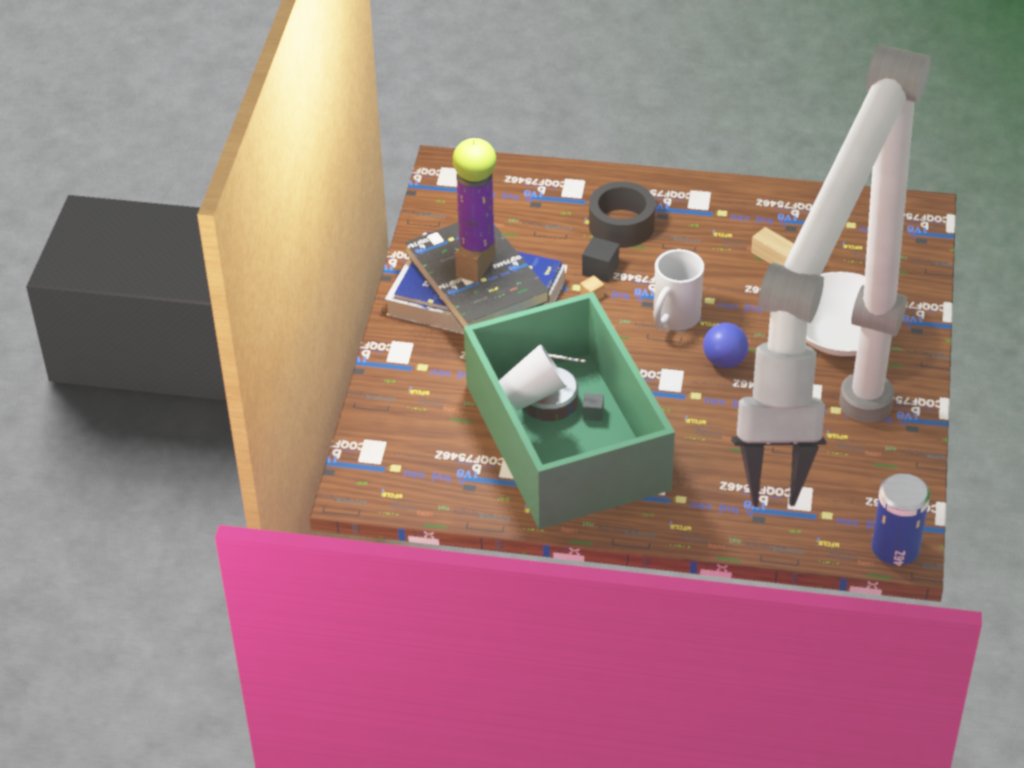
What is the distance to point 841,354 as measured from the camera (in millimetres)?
3241

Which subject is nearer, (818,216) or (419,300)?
(818,216)

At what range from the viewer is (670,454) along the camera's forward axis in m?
3.048

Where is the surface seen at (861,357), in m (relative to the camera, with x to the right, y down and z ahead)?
(0.495, -0.038, 3.124)

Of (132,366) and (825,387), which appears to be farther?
(132,366)

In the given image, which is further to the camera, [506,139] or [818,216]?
[506,139]

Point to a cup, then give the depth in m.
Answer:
(532, 379), 3.087 m

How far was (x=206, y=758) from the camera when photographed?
371.8 cm

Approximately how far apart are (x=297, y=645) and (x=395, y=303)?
0.753 m

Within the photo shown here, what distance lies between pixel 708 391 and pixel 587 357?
0.622 ft

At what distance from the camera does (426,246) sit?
11.052 ft

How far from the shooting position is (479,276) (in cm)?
330.6

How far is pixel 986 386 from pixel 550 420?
1.405m

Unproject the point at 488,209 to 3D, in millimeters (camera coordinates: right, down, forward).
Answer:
(-34, -256, 3231)

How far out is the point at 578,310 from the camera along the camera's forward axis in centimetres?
321.8

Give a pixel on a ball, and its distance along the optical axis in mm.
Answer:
(725, 345), 3223 mm

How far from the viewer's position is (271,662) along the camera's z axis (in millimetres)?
2774

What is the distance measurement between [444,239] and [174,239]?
101.9 centimetres

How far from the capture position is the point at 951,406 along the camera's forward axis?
13.969ft
